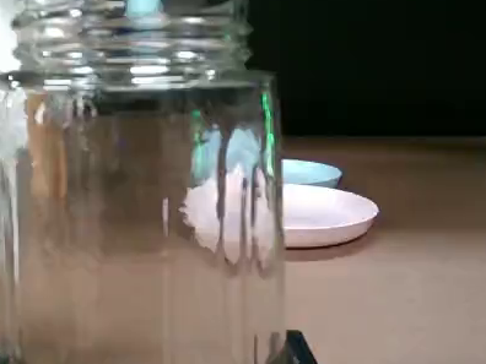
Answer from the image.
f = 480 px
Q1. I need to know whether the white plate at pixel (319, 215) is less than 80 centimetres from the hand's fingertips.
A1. yes

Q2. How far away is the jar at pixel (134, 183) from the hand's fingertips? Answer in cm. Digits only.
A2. 7.3

